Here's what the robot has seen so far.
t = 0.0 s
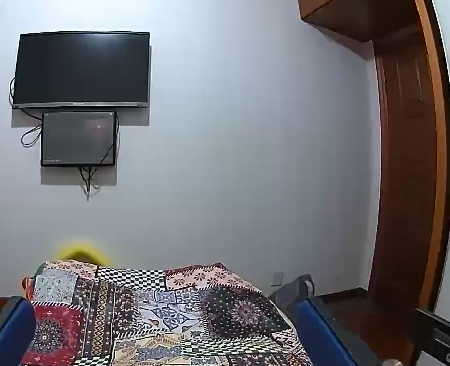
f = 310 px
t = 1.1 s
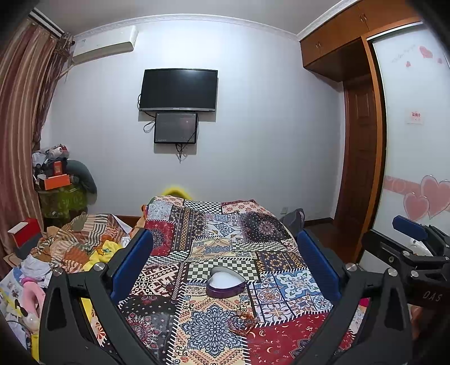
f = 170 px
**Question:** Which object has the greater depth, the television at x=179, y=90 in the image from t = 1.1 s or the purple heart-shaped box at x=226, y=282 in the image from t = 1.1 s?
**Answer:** My answer is the television.

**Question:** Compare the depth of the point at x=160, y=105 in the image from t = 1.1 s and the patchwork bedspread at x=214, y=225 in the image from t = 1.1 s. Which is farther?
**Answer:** The point at x=160, y=105 in the image from t = 1.1 s is the more distant one.

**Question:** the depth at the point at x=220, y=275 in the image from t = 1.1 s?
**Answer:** It's about 0.42 m away.

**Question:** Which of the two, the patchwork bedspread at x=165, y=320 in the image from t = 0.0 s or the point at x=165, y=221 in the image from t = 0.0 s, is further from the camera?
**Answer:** The farther one is the point at x=165, y=221 in the image from t = 0.0 s.

